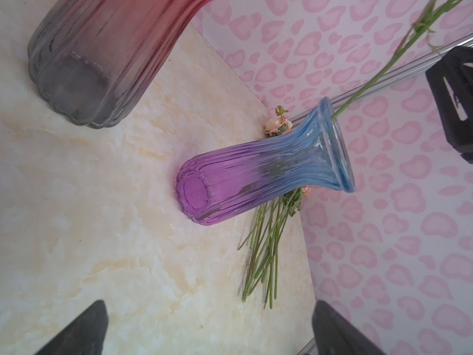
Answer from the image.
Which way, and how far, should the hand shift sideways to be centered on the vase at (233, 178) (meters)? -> right by 0.036 meters
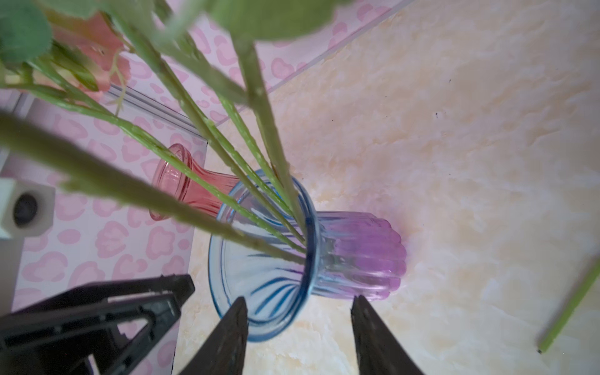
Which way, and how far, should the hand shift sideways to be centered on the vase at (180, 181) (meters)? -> left by 0.139 meters
